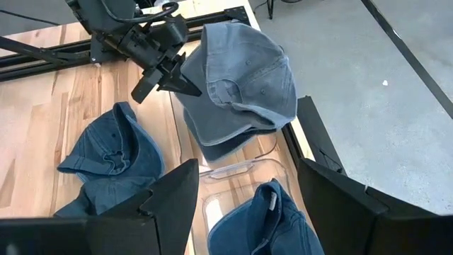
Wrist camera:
- The grey hat @ column 244, row 67 closer than 20 centimeters to the fingertips?
(A) No (B) Yes
- (A) No
- What two moves in the plane normal to the approach direction would put the TCP in line with the blue hat @ column 272, row 219?
(A) left: 6 centimeters, down: 21 centimeters (B) right: 6 centimeters, down: 21 centimeters (C) right: 6 centimeters, up: 21 centimeters (D) left: 6 centimeters, up: 21 centimeters
- (B) right: 6 centimeters, down: 21 centimeters
- tcp to the blue hat @ column 272, row 219 along the approach axis, how far
(A) 11 centimeters (B) 20 centimeters (C) 3 centimeters (D) 6 centimeters
- (B) 20 centimeters
